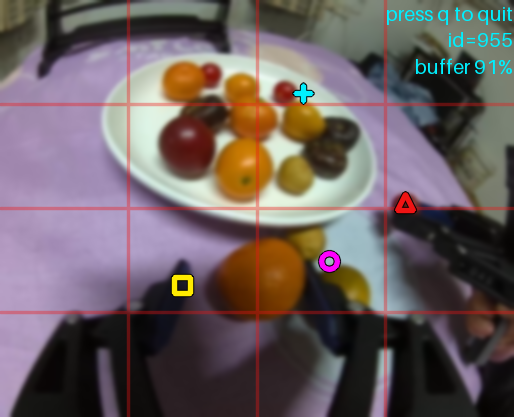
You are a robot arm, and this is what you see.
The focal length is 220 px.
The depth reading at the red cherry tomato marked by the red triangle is 15.9 cm.
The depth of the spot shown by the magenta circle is 15.4 cm.
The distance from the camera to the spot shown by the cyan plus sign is 26.0 cm.
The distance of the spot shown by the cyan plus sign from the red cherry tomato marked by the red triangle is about 18.8 cm.
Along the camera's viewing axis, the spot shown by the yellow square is 9.8 cm out.
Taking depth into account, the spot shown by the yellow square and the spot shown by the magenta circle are 10.5 cm apart.
